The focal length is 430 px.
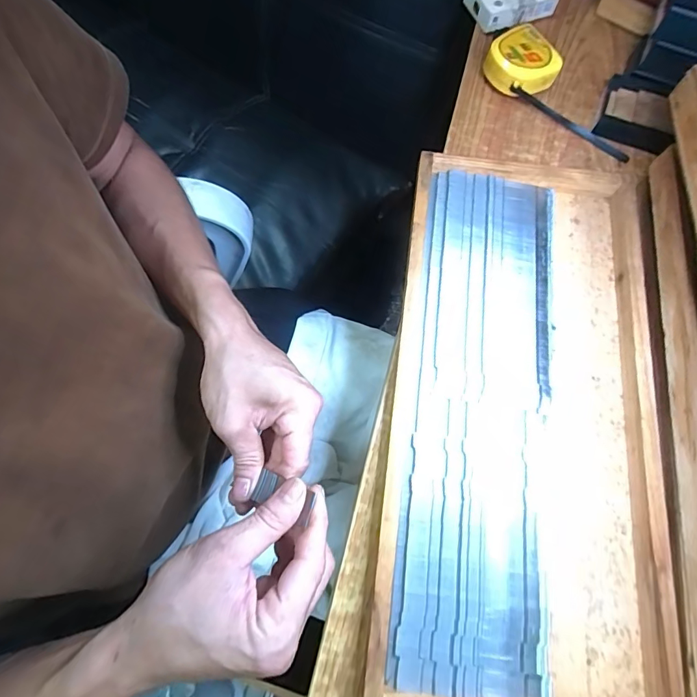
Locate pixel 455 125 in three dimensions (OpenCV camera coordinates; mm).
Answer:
(110, -230, 427)

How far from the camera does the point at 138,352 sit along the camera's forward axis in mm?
307

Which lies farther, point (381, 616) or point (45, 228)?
point (381, 616)

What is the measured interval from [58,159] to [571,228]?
0.40 m

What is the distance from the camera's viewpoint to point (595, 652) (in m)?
0.30

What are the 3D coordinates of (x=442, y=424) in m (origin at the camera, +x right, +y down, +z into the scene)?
(0.074, 0.058, 0.338)

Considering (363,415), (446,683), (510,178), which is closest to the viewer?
(446,683)

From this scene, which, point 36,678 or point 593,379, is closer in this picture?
point 36,678

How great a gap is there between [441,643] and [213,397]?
227 millimetres

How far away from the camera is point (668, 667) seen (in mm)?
280

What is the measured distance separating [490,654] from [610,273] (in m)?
0.32

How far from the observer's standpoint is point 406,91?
0.81 meters

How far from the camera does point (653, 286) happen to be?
0.37 metres

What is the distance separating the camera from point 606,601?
1.018ft

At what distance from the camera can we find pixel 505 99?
44.0 centimetres

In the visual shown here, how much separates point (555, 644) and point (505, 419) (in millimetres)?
152

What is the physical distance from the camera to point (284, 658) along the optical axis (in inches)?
9.25

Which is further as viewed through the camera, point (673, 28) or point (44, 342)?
point (673, 28)

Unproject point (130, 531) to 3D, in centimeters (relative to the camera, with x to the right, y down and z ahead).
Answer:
(-16.4, 13.6, 33.5)

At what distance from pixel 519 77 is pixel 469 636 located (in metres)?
0.49

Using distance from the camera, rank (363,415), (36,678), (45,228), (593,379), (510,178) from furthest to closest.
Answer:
(363,415) > (510,178) > (593,379) > (36,678) > (45,228)

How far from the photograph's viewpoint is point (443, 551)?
0.31 metres

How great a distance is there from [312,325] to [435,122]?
576mm
